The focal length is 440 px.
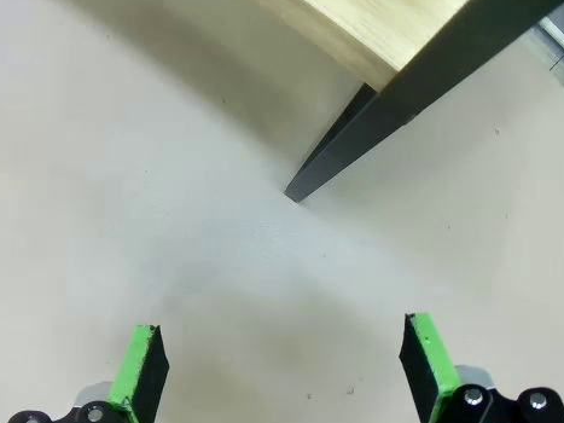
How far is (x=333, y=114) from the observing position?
10.61 inches

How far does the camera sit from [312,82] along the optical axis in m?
0.270

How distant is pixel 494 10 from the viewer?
6.4 cm

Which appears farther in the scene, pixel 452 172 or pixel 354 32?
pixel 452 172

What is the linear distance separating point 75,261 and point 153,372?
0.476 ft

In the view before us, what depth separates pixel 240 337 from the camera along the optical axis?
0.794 ft

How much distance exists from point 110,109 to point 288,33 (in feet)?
0.411

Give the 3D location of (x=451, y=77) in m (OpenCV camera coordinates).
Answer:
(0.039, -0.030, 0.091)

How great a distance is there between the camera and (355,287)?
25.7cm

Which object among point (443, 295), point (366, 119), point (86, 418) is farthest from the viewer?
point (443, 295)

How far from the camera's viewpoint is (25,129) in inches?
9.24

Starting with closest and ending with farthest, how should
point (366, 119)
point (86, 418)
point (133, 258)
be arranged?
point (86, 418)
point (366, 119)
point (133, 258)

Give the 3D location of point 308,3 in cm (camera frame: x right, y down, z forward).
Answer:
(0.7, -5.2, 10.0)

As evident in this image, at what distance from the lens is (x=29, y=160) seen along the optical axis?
0.765 feet

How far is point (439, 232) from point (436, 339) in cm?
16.8

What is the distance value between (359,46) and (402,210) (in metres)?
0.179

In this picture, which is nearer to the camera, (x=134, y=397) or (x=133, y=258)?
(x=134, y=397)

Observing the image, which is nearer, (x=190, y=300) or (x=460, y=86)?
(x=190, y=300)

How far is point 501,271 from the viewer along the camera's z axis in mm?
277

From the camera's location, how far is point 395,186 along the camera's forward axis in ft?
0.886

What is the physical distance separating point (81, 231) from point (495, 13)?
23.4 cm

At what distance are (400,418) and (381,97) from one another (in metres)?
0.220

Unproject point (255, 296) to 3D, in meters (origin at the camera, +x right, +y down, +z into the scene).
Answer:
(-0.015, 0.049, 0.247)
